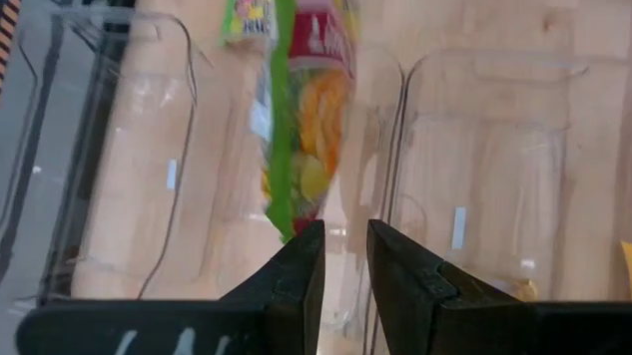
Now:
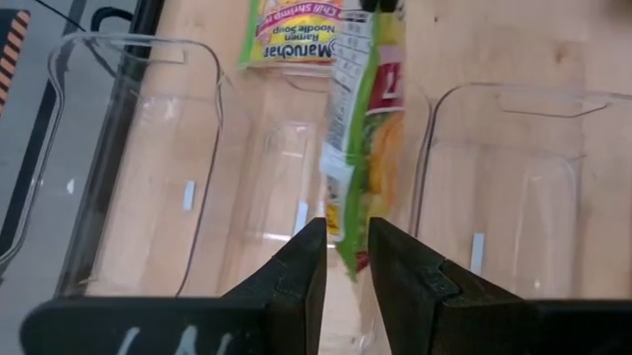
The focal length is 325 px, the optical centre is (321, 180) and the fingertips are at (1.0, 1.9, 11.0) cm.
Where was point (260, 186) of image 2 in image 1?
[241, 165]
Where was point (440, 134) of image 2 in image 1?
[420, 107]
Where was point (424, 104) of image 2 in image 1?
[398, 73]
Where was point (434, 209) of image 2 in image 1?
[415, 185]
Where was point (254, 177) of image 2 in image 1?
[235, 155]
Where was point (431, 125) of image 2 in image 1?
[404, 95]
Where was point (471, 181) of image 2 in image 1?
[453, 155]
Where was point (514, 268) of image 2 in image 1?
[498, 244]
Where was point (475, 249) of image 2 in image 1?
[457, 224]
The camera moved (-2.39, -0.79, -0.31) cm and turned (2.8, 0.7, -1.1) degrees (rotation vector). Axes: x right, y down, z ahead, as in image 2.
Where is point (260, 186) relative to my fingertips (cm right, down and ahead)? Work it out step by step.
Same point in image 1: (241, 165)
Lens distortion: small
With the camera's turn undone = (241, 165) rotated by (-2.8, -0.7, 1.1) degrees = (237, 179)
Disparity in x = 237 - 260 = -23 px
Pixels from centre = 237 - 321 = -84 px
Depth = (focal length · move right - pixels from centre · move ahead) / disparity = (325 · (-2.39) - (-84) · (-0.31)) / (-23) = (-776.75 - 26.04) / (-23) = -802.79 / (-23) = 34.9 cm
Right of the camera = (x - centre x) · depth / focal length = (260 - 321) · 34.9 / 325 = -6.6 cm
Down from the camera = (y - centre y) · depth / focal length = (186 - 180) · 34.9 / 325 = 0.6 cm
Offset = (right, down, depth) - fingertips = (-6.6, 0.6, 34.9) - (1.0, 1.9, 11.0) = (-7.6, -1.3, 23.9) cm
Between the fingers? no
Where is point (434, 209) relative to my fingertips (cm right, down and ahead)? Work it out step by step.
Same point in image 1: (415, 185)
Lens distortion: small
With the camera's turn undone = (415, 185) rotated by (-2.8, -0.7, 1.1) degrees = (411, 203)
Disparity in x = 411 - 434 = -23 px
Pixels from centre = 411 - 321 = 90 px
Depth = (focal length · move right - pixels from centre · move ahead) / disparity = (325 · (-2.39) - 90 · (-0.31)) / (-23) = (-776.75 - (-27.9)) / (-23) = -748.85 / (-23) = 32.6 cm
Right of the camera ≈ 11.5 cm
Down from the camera ≈ 2.9 cm
Offset = (right, down, depth) - fingertips = (11.5, 2.9, 32.6) - (1.0, 1.9, 11.0) = (10.5, 1.0, 21.6) cm
Between the fingers? no
